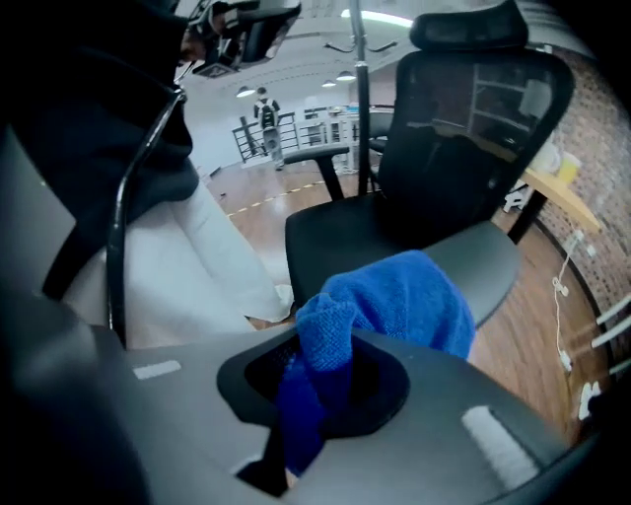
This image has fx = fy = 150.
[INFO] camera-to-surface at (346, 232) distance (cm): 48.7
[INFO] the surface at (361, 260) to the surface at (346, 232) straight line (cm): 12.2
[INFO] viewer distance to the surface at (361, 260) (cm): 40.8
